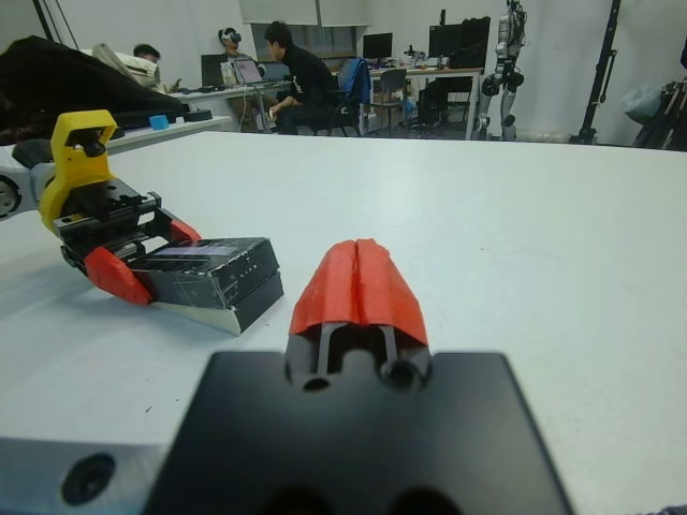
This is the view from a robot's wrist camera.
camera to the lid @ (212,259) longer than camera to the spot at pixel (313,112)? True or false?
False.

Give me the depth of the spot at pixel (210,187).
Approx. 49 cm.

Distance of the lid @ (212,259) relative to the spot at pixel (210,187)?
Approx. 33 cm.

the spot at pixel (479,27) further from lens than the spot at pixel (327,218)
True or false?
True.

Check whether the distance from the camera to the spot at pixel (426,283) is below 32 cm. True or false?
True.

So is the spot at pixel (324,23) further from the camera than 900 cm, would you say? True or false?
False.

